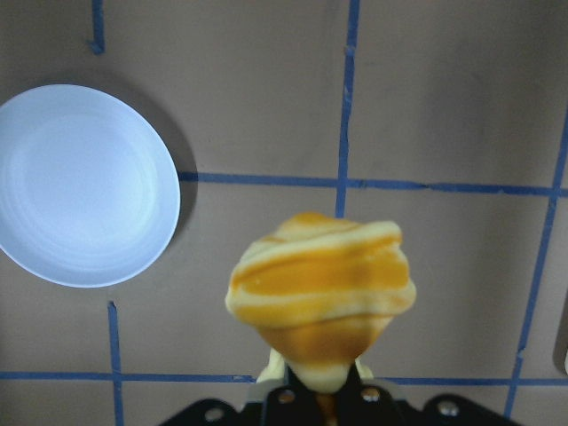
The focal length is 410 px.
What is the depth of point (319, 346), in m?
0.123
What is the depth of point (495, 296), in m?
0.485
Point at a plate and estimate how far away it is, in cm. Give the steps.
Location: (84, 182)
Endpoints: (90, 88), (90, 287)
Size in the image = 287 − 88 = 199 px
Real size ≈ 20.2 cm
Depth = focal length × real size ÷ size in the image = 410 × 20.2 ÷ 199 = 41.6 cm
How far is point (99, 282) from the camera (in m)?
0.432
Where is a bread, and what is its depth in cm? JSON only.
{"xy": [319, 287], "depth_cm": 12.4}
